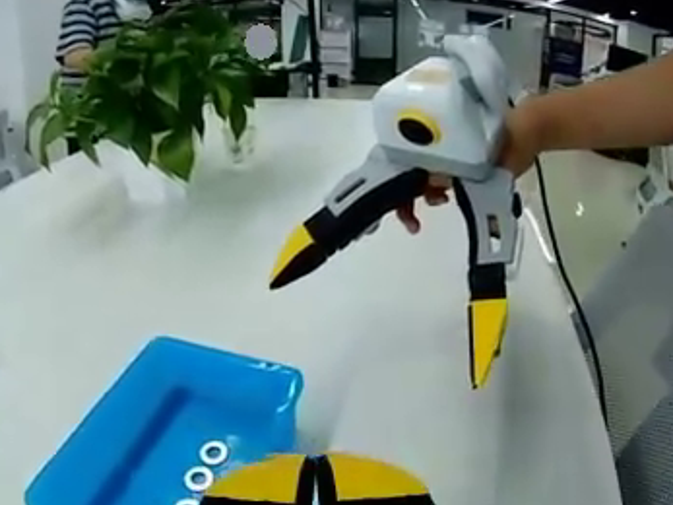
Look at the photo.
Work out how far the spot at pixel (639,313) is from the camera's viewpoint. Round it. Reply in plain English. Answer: 0.32 metres or so.
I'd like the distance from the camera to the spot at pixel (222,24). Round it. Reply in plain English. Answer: I'd say 0.56 metres.
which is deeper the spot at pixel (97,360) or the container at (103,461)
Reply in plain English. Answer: It would be the spot at pixel (97,360).
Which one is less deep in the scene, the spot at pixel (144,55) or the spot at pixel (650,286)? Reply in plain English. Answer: The spot at pixel (650,286) is nearer the lens.
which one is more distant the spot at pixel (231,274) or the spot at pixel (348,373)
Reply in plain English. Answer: My answer is the spot at pixel (231,274).
